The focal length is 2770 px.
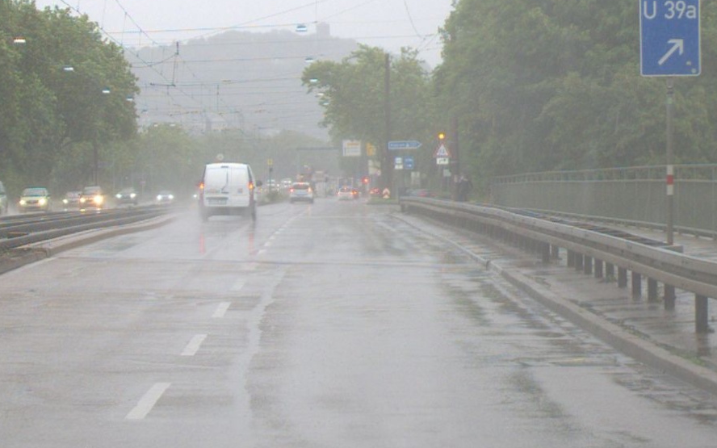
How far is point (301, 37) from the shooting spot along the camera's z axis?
1092 inches

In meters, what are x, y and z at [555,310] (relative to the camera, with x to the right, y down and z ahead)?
(1.96, 0.86, 27.70)

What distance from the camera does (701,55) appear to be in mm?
27553

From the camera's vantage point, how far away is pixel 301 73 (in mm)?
27748

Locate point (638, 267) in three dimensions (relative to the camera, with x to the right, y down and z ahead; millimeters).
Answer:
(3352, 514, 33140)

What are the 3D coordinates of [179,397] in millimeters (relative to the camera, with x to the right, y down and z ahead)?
(-1190, 1147, 18381)

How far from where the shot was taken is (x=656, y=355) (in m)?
27.7

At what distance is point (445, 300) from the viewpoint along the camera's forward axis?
27.8 meters

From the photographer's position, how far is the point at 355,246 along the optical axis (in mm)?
27871

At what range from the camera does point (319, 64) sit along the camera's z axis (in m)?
27.7

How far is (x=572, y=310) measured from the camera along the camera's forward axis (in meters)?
27.7

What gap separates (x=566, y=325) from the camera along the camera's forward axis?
91.1ft
